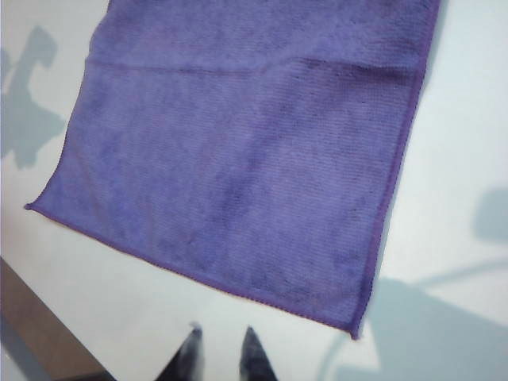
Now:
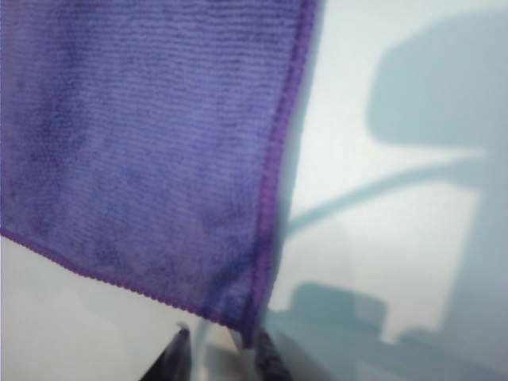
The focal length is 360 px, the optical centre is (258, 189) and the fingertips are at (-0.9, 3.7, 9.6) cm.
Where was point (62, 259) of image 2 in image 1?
[218, 284]
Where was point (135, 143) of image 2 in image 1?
[285, 215]
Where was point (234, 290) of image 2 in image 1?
[345, 304]
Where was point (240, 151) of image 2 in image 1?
[359, 223]
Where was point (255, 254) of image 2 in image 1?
[363, 281]
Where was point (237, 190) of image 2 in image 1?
[357, 244]
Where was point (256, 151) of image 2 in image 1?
[368, 224]
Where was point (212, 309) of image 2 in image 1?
[329, 317]
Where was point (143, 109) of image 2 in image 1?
[292, 197]
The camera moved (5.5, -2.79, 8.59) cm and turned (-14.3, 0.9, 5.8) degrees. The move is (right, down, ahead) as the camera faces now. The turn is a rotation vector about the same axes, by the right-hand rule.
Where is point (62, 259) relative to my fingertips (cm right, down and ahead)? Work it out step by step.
In image 1: (218, 284)
Lens distortion: small
With the camera's turn undone = (218, 284) rotated by (14.3, -0.9, -5.8) degrees = (219, 196)
Parallax in x = 219 - 62 = 157 px
Pixels from centre = 219 - 258 = -39 px
Depth = (focal length · move right - pixels from centre · move ahead) / parallax = (360 · 5.5 - (-39) · 8.59) / 157 = (1980 - (-335.01)) / 157 = 2315.01 / 157 = 14.7 cm
Right of the camera = (x - centre x) · depth / focal length = (62 - 258) · 14.7 / 360 = -8.0 cm
Down from the camera = (y - centre y) · depth / focal length = (259 - 189) · 14.7 / 360 = 2.9 cm
Offset = (right, down, depth) - fingertips = (-8.0, 2.9, 14.7) - (-0.9, 3.7, 9.6) = (-7.1, -0.8, 5.1) cm
Is that point where the fingertips would close? no
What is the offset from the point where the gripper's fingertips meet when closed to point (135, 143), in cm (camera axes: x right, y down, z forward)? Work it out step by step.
In image 1: (285, 215)
Lens distortion: small
With the camera's turn undone = (285, 215) rotated by (14.3, -0.9, -5.8) degrees = (278, 122)
Parallax in x = 278 - 135 = 143 px
Pixels from centre = 278 - 258 = 20 px
Depth = (focal length · move right - pixels from centre · move ahead) / parallax = (360 · 5.5 - 20 · 8.59) / 143 = (1980 - 171.8) / 143 = 1808.2 / 143 = 12.6 cm
Right of the camera = (x - centre x) · depth / focal length = (135 - 258) · 12.6 / 360 = -4.3 cm
Down from the camera = (y - centre y) · depth / focal length = (143 - 189) · 12.6 / 360 = -1.6 cm
Offset = (right, down, depth) - fingertips = (-4.3, -1.6, 12.6) - (-0.9, 3.7, 9.6) = (-3.4, -5.3, 3.0) cm
Is that point where the fingertips would close? no
